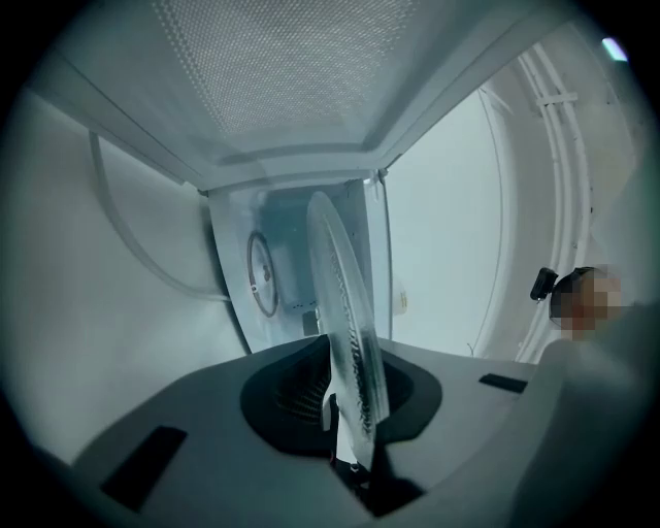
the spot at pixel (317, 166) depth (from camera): 0.165 m
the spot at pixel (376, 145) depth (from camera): 0.134 m
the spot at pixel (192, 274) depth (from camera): 0.148 m
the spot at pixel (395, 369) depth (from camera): 0.065 m
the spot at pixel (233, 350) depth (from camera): 0.197 m
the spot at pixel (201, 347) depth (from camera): 0.133 m
